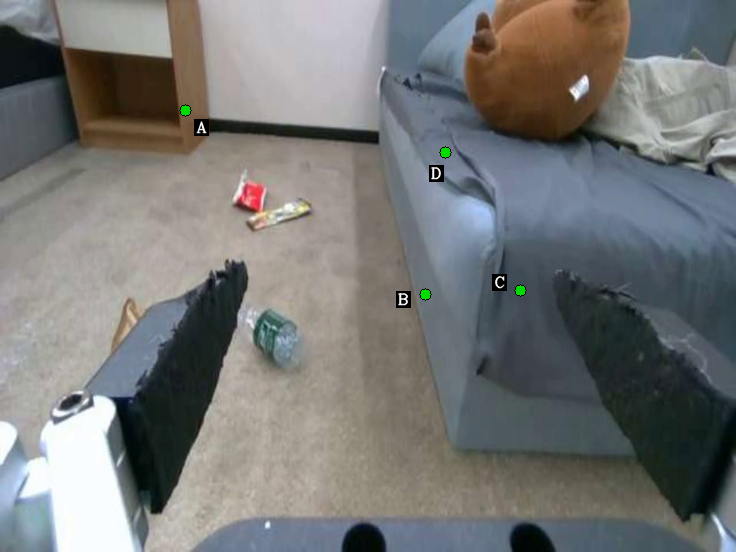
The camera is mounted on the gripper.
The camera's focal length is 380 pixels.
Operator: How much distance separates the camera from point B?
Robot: 28.2in
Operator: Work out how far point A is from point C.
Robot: 60.3in
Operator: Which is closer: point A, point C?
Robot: Point C
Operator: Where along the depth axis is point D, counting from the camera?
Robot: 23.8in
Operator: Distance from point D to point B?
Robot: 8.2in
